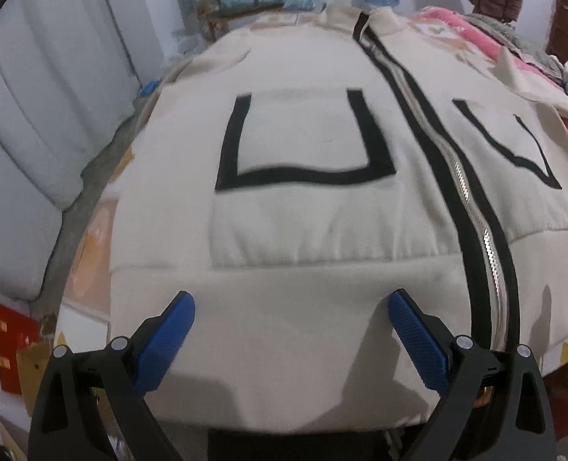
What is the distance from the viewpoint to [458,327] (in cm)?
10.0

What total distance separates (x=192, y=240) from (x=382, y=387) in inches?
5.43

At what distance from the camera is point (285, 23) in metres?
0.404

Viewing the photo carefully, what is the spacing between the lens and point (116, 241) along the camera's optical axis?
0.499ft

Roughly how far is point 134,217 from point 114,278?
4.8cm

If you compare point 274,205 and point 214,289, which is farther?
point 274,205

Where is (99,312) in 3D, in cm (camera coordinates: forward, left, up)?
(13.4, 13.6, -6.1)

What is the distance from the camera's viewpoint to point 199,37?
131.3cm

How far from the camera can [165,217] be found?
0.517 ft

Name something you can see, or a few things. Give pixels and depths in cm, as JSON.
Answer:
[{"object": "big cream jacket", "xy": [290, 220], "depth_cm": 14.6}, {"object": "silver zip", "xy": [477, 227], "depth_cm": 12.6}]

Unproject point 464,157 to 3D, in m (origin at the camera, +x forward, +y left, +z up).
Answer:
(0.158, -0.152, 0.061)

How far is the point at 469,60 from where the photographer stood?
0.259 metres

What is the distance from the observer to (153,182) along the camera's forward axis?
0.172 meters

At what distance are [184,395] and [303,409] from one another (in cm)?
6.2

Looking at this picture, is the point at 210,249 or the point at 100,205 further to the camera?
the point at 100,205

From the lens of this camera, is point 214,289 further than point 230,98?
No

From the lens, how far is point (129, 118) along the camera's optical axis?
1209mm

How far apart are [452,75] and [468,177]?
0.200 metres
